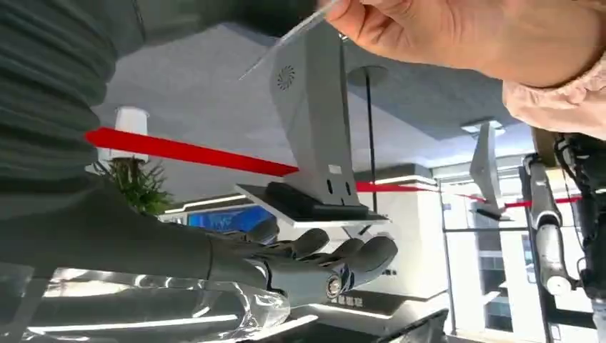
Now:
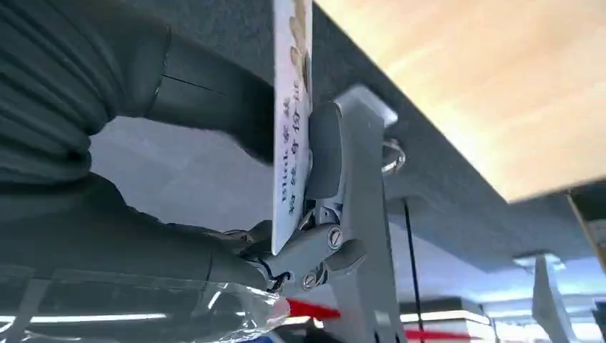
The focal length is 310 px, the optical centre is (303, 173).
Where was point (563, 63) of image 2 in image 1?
out of view
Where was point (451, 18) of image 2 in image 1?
out of view
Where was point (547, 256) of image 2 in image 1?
[491, 123]
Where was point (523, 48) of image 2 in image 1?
out of view
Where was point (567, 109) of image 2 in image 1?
out of view
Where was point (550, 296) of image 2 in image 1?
[486, 156]
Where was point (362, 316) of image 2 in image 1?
[317, 168]
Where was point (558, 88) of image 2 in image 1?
out of view
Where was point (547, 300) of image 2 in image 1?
[483, 159]
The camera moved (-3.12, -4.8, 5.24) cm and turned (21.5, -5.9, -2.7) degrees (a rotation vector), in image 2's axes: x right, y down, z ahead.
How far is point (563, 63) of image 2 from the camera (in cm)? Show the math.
In image 1: out of view, so can't triangulate
Depth by eye ≈ 27.7 cm
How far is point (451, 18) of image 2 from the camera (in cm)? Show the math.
In image 1: out of view, so can't triangulate
Depth by eye ≈ 24.6 cm
